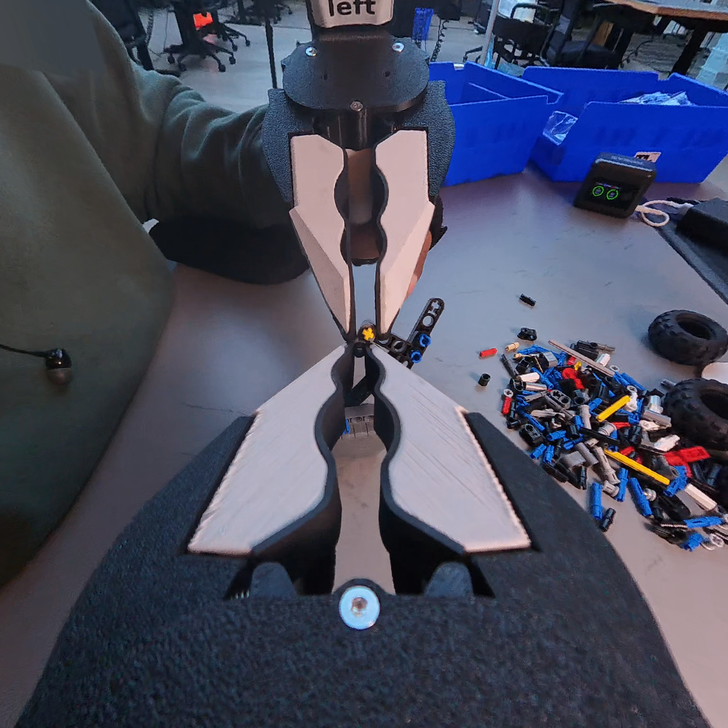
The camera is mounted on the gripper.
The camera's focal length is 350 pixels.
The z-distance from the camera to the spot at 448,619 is 1.9 inches.
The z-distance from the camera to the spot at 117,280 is 10.4 inches.
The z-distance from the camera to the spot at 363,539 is 7.8 inches.
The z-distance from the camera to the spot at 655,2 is 97.8 inches.
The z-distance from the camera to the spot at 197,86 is 131.8 inches.
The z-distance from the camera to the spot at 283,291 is 13.7 inches.
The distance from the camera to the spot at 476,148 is 19.7 inches.
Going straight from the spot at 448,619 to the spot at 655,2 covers 156.0 inches.
